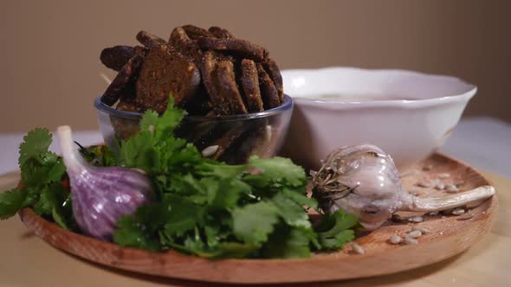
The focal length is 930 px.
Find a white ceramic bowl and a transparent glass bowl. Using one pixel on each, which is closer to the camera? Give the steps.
White ceramic bowl: at (371, 112), depth ≈ 66.8 cm
Transparent glass bowl: at (210, 131), depth ≈ 59.4 cm
Compare the depths: 59.4 < 66.8
Answer: transparent glass bowl
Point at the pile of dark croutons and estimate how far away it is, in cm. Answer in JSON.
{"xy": [194, 73], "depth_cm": 58.9}
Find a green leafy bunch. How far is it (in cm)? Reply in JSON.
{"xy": [221, 201], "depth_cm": 52.9}
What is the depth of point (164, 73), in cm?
60.7
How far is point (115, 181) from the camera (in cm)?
55.2
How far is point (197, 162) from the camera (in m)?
0.556
